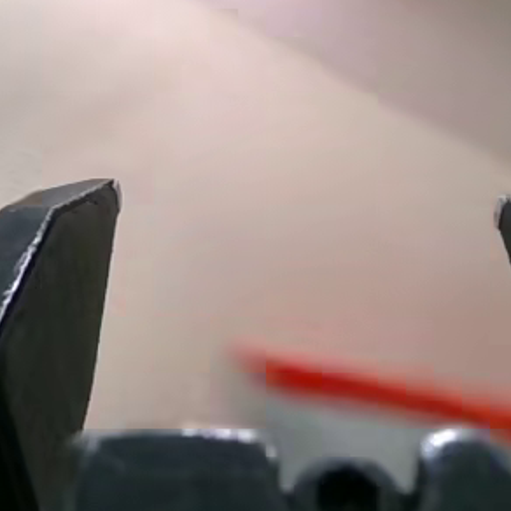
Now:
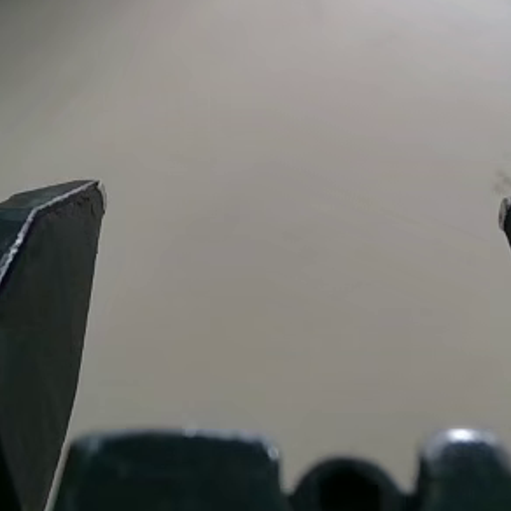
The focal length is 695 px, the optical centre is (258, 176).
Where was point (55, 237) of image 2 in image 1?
on the gripper
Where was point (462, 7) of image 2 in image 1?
[103, 13]
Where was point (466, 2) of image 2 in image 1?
[106, 7]
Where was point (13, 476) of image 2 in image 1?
on the gripper
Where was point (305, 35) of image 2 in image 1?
out of view
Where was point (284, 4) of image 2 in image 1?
out of view
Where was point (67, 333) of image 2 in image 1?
on the gripper
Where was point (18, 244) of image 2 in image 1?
on the gripper
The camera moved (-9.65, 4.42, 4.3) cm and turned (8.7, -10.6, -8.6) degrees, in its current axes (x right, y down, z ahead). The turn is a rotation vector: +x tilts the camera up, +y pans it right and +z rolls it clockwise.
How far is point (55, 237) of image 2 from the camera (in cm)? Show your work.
In image 1: it moves with the camera, so can't triangulate
Estimated depth ≈ 8.1 cm
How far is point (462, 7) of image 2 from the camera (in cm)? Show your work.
In image 1: (103, 13)
Lens distortion: small
With the camera's turn undone = (103, 13) rotated by (-8.7, 10.6, 8.6) degrees = (253, 113)
Shift in x = 253 - 462 = -209 px
Pixels from centre = 253 - 258 = -5 px
Depth = (focal length · move right - pixels from centre · move ahead) / shift = (695 · (-9.65) - (-5) · 4.3) / (-209) = (-6706.75 - (-21.5)) / (-209) = -6685.25 / (-209) = 32.0 cm
